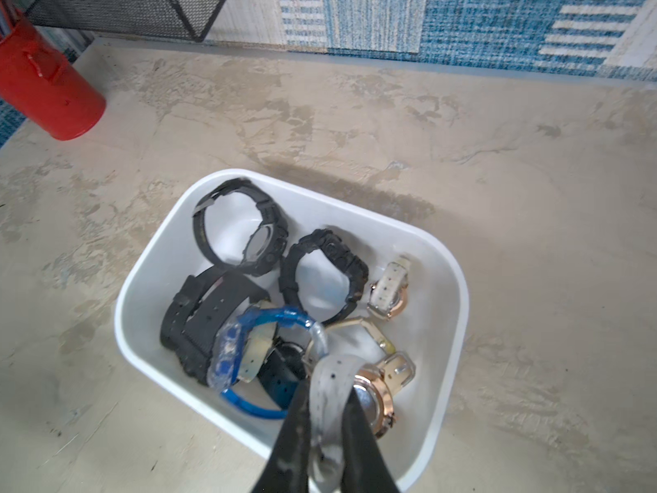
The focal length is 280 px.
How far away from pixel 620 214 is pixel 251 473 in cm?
38.5

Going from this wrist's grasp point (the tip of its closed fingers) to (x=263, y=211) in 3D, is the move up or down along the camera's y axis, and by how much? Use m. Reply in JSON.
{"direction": "up", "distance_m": 0.082}

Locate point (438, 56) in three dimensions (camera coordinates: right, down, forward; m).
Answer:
(0.152, -0.243, 0.381)

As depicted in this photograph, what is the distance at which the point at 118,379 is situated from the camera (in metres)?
0.262

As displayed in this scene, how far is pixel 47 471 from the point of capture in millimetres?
240

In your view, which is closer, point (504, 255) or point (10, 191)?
point (504, 255)

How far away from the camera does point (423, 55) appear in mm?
386

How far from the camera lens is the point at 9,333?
29.8 cm

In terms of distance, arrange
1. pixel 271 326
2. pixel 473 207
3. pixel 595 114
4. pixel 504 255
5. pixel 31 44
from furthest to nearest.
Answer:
pixel 31 44 → pixel 595 114 → pixel 473 207 → pixel 504 255 → pixel 271 326

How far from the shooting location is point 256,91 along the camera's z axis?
1.280 ft

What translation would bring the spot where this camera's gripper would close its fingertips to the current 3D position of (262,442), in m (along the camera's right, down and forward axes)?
(-0.040, 0.061, 0.072)

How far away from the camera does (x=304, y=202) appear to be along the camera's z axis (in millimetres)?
238

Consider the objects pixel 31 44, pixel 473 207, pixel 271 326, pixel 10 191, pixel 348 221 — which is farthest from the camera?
pixel 10 191

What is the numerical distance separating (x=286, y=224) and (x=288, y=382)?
13.0 cm

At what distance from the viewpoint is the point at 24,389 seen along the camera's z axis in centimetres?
27.2

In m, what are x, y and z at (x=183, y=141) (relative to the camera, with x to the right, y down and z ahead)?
(-0.197, -0.133, 0.372)

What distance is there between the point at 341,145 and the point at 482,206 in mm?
167

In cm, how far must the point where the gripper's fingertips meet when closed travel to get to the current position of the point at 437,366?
12.1

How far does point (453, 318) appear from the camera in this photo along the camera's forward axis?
0.186m

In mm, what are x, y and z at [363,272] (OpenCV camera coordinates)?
(28, 20, 228)

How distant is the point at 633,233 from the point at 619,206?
0.027 meters

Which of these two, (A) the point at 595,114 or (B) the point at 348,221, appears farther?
(A) the point at 595,114

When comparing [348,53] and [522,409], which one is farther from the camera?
[348,53]

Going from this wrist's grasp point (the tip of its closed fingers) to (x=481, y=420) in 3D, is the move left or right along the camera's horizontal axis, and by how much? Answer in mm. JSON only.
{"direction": "right", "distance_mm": 116}

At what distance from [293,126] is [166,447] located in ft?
1.117

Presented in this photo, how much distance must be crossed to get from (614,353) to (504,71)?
12.33 inches

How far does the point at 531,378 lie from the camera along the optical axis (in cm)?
21.8
